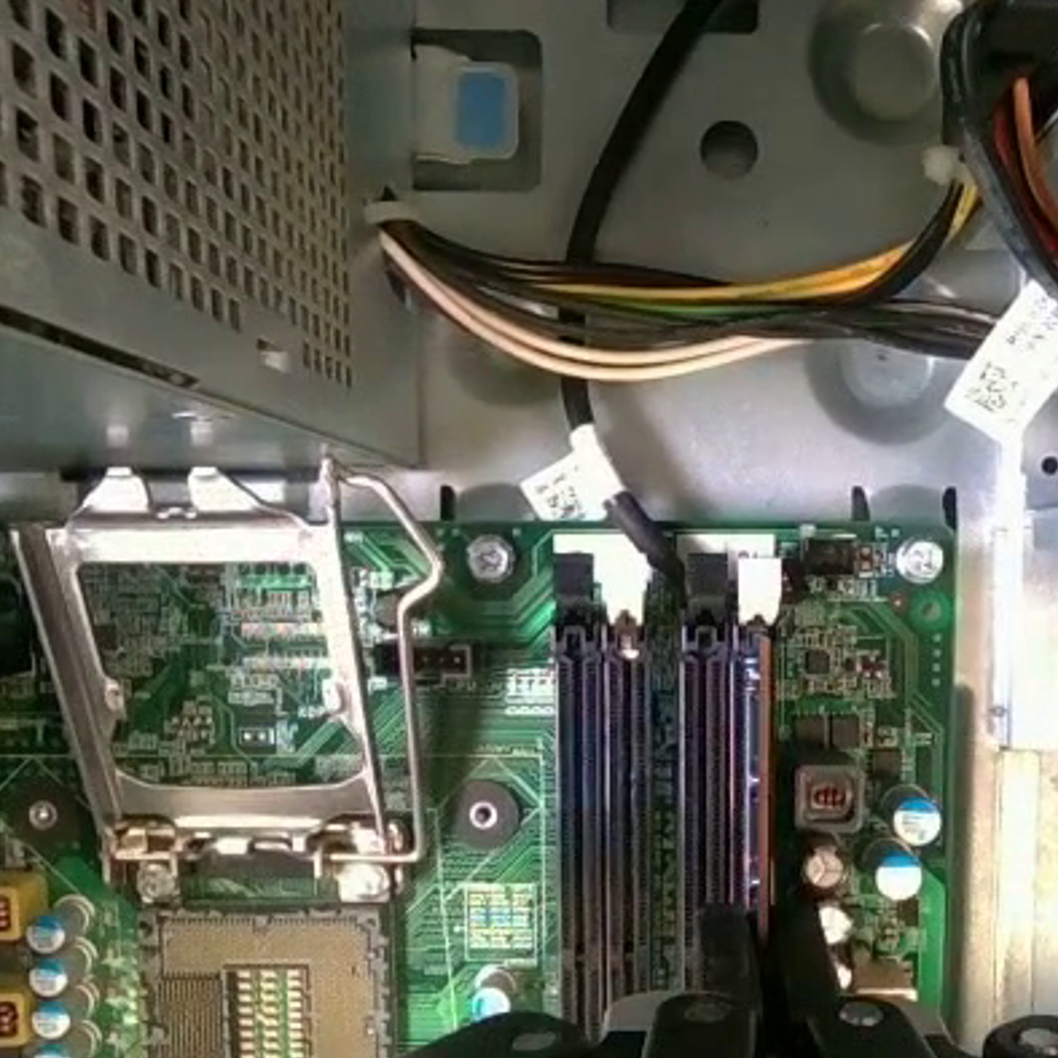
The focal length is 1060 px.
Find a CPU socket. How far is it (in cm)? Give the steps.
Position in the image: (243, 1013)
Opposite edges: (156, 1026), (384, 1020)
Apparent size = √((384 - 156)² + (1026 - 1020)²) = 228 px
Actual size ≈ 3.9 cm
Distance = focal length × actual size / apparent size = 1060 × 3.9 / 228 = 18.1 cm
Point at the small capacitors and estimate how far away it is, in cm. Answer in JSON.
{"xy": [900, 852], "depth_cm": 17.6}
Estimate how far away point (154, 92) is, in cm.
8.8
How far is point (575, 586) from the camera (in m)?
0.17
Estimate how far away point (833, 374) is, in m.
0.19
